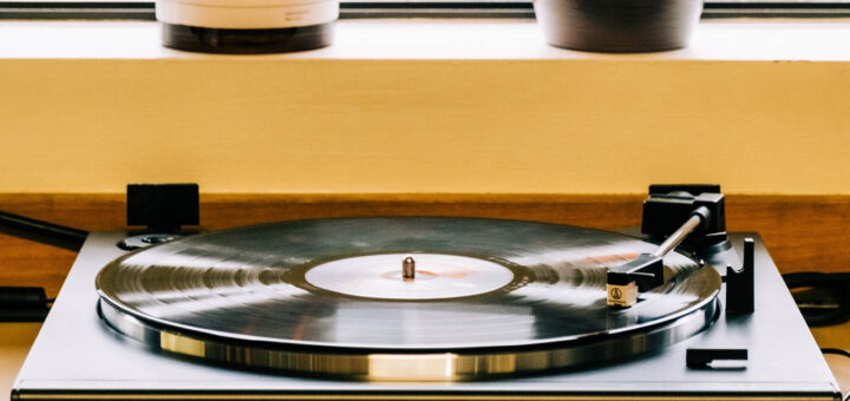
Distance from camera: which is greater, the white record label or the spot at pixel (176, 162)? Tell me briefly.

Probably the spot at pixel (176, 162).

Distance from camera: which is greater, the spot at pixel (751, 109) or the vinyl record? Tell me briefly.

Probably the spot at pixel (751, 109).

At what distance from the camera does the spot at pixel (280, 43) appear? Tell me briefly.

The depth is 46.3 inches.

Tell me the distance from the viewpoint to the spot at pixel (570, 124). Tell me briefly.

Close to 45.5 inches.

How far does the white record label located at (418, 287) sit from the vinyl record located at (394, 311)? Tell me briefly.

Roughly 2.5 inches.

